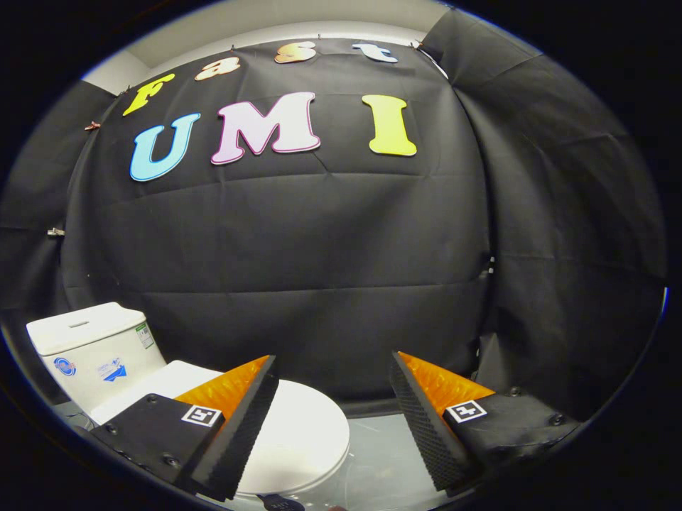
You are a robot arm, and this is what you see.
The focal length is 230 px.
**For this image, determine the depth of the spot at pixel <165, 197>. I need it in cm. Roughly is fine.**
About 61 cm.

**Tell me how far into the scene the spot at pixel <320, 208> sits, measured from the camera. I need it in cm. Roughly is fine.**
67 cm or so.

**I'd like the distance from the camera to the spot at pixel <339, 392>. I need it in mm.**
Roughly 691 mm from the viewpoint.

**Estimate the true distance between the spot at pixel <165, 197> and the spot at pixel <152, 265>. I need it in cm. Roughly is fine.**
Just about 27 cm.

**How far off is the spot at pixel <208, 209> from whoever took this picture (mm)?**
The depth is 633 mm.

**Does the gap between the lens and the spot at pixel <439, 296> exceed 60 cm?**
yes

